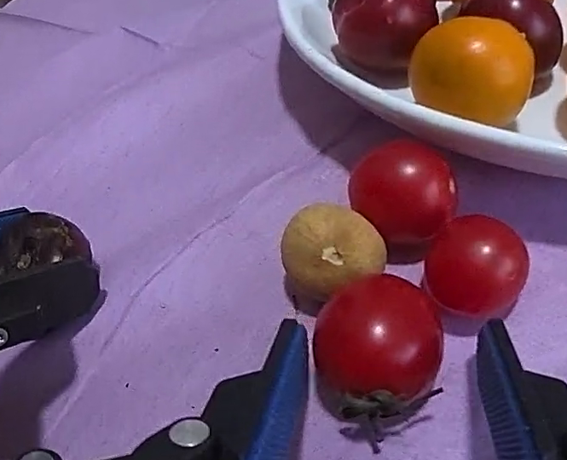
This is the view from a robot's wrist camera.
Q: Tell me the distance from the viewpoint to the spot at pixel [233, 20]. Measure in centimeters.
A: 27.8 centimeters
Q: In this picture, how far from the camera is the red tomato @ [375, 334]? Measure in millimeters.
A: 111 millimeters
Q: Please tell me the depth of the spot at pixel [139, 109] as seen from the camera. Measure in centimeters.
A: 24.0 centimeters
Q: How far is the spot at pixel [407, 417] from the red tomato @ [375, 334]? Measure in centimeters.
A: 3.0 centimeters
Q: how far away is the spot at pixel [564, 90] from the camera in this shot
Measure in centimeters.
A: 17.1 centimeters
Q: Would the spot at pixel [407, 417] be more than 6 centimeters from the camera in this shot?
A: yes
